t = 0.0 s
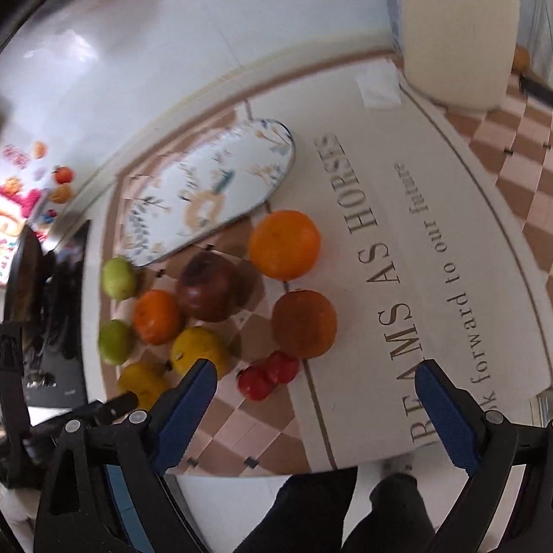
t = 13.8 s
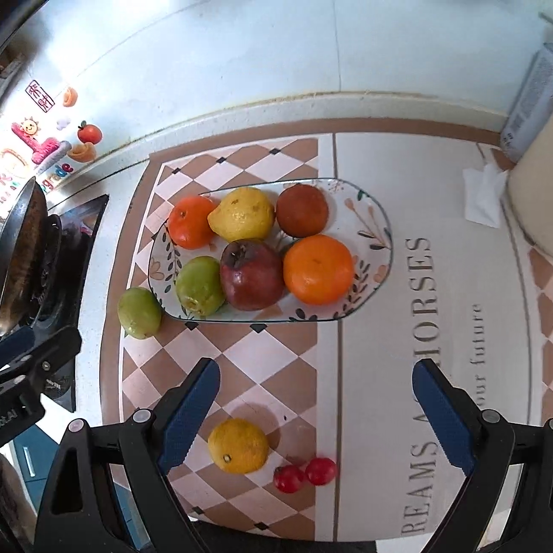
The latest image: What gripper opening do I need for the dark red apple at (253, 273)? I'd put it at 5.4 centimetres.
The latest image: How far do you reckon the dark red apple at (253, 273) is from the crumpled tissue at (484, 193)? Approximately 28.7 centimetres.
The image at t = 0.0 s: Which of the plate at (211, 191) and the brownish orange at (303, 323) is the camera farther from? The farther one is the plate.
